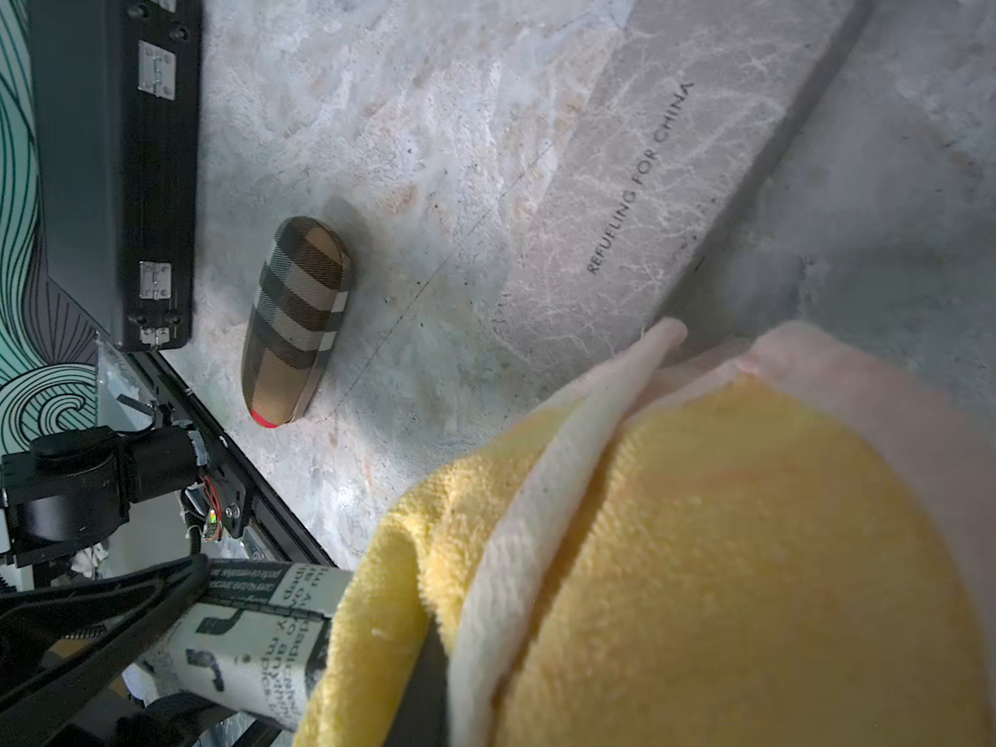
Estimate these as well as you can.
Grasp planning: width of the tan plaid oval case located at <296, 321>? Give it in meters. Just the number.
0.063
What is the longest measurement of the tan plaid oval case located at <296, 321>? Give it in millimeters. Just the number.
158
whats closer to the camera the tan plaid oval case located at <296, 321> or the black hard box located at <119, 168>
tan plaid oval case
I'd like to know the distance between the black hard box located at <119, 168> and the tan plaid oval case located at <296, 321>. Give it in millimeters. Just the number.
234
